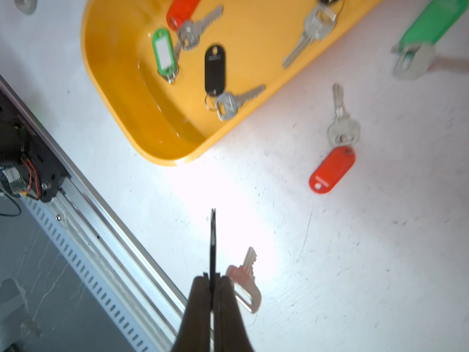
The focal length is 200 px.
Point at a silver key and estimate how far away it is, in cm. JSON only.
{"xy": [191, 30], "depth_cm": 21.0}
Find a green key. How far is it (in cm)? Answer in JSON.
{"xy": [443, 12], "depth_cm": 15.0}
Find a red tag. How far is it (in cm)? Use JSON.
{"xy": [337, 163], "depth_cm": 18.8}
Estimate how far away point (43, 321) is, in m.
0.377
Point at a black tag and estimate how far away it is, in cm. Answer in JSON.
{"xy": [214, 57], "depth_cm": 20.6}
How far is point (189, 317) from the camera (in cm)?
6.8
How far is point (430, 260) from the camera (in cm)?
17.9
